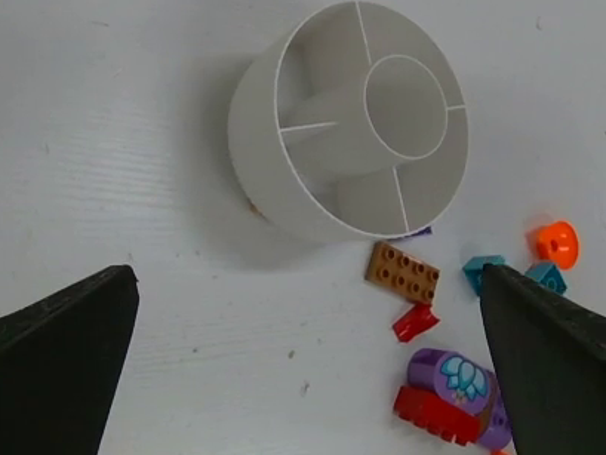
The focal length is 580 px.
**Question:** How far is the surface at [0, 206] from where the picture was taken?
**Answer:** Around 0.332 m

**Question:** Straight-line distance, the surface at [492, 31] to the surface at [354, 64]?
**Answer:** Around 0.257 m

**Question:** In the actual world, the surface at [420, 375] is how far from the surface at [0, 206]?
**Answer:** Around 0.315 m

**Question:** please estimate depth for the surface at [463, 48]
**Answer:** Around 0.526 m

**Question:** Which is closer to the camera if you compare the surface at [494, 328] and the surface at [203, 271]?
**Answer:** The surface at [494, 328]

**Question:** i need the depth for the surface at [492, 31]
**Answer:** Around 0.549 m

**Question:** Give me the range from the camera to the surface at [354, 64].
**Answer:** Around 0.361 m

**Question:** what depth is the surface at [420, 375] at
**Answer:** Around 0.452 m

